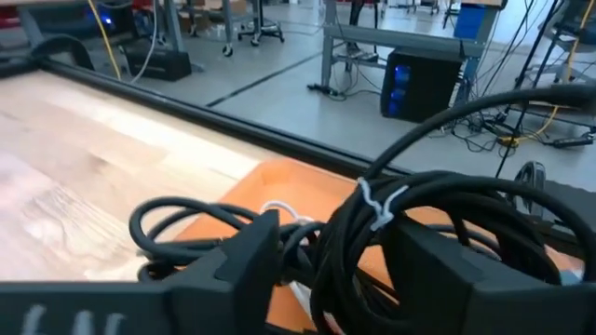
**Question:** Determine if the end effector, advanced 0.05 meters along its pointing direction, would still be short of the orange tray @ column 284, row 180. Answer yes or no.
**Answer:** yes

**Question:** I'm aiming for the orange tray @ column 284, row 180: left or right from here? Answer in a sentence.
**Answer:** To bring the tool in line with the orange tray @ column 284, row 180, nudge it left.

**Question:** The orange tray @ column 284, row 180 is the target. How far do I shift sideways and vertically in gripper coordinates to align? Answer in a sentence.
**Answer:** The alignment correction needed for the orange tray @ column 284, row 180 in the end effector's frame is 0.022 meters to the left and 0.031 meters down.

